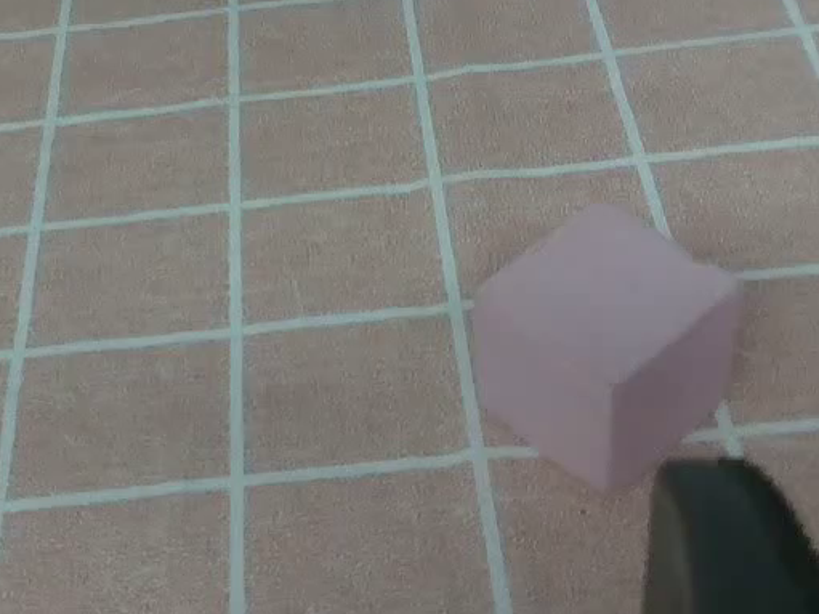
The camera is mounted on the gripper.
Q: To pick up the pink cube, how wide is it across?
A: roughly 5.0 cm
